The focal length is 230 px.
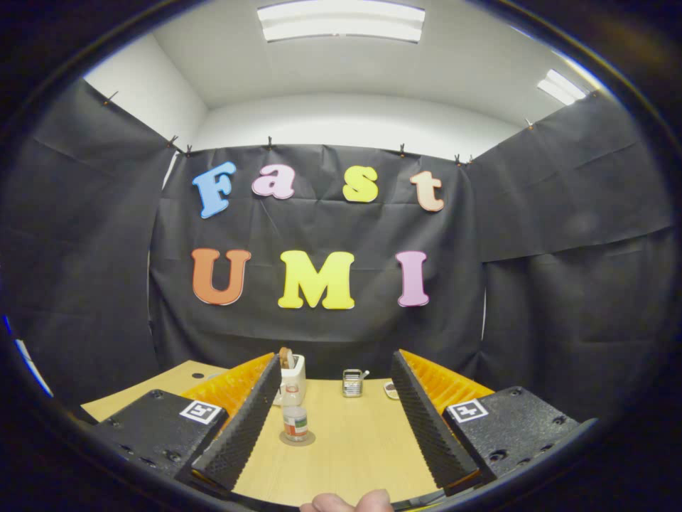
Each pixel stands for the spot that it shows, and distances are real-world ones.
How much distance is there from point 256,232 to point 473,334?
4.244 ft

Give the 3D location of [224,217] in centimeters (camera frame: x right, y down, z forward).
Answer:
(-64.0, -25.0, 115.4)

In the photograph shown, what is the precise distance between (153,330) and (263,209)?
1042mm

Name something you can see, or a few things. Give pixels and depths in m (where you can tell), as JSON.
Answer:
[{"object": "round grey coaster", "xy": [298, 439]}, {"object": "wooden table", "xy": [357, 448]}, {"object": "small metallic container", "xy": [353, 382], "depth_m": 0.737}, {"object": "white cup", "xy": [295, 371], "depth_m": 0.660}]

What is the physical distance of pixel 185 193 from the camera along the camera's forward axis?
118.2 centimetres

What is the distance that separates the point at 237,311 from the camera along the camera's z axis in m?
1.02

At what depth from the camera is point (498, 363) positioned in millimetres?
857

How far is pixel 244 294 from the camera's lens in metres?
1.04

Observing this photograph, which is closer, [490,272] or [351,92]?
[490,272]

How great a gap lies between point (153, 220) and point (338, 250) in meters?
1.16

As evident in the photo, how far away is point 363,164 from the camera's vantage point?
1263 mm

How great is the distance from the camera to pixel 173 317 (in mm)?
987

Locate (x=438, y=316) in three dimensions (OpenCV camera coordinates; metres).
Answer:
(0.486, 0.340, 1.047)

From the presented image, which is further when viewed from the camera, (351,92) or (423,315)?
(351,92)

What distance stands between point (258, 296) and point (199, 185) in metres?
0.88

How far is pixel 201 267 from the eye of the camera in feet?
3.51

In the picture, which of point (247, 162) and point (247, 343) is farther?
point (247, 162)

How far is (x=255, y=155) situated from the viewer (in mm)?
1265
